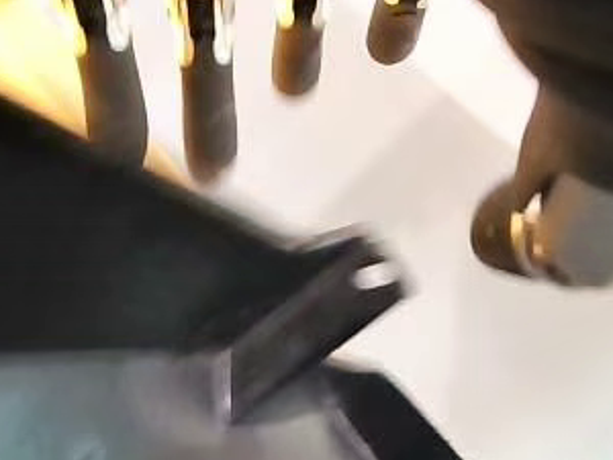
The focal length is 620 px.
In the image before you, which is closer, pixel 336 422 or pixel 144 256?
pixel 144 256

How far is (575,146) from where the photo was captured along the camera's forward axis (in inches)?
3.35

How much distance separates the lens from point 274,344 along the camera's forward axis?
0.379 ft

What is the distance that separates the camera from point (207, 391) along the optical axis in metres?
0.11

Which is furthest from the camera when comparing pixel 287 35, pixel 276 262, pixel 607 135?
pixel 287 35

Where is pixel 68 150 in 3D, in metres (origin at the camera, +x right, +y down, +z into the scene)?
(-0.036, -0.012, 0.092)

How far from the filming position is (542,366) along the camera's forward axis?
64.7 centimetres

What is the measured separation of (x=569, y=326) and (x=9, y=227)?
643mm

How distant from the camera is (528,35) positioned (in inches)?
2.56

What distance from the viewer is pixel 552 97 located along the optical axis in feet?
0.25

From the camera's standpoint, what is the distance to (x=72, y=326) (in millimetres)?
92

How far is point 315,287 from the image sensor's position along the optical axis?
115 mm

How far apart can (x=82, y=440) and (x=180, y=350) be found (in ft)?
0.09

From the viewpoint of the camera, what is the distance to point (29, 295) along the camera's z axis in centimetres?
8.8

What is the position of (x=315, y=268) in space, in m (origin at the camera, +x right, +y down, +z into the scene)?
(0.002, 0.007, 0.114)

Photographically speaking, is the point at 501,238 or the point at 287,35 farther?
the point at 287,35

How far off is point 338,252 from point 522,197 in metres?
0.03

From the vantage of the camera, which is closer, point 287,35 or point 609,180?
point 609,180

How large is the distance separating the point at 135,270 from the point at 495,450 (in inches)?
24.57

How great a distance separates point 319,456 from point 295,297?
0.03m

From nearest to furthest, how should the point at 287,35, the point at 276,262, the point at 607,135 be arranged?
the point at 607,135, the point at 276,262, the point at 287,35

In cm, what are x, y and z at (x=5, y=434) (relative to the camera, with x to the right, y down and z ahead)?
(-3.9, 2.6, 8.1)

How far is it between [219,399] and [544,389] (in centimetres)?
60.2
